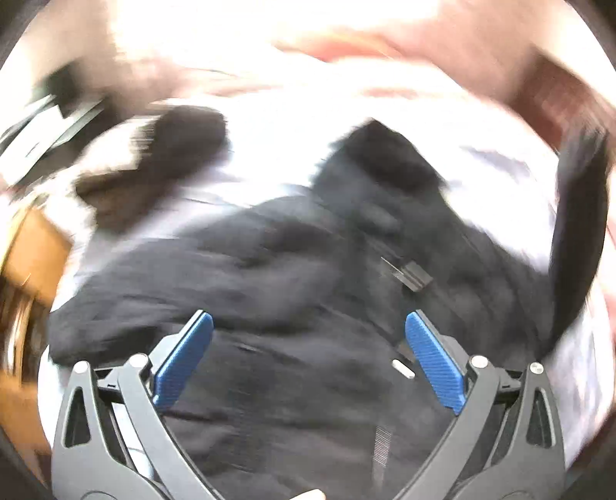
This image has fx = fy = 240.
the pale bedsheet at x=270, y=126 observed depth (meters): 0.651
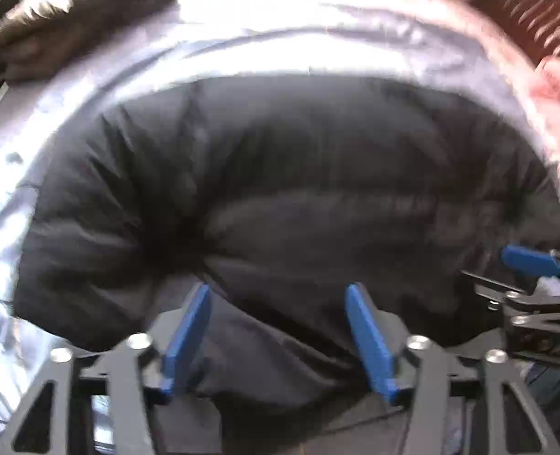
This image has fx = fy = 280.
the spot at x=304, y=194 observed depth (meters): 0.197
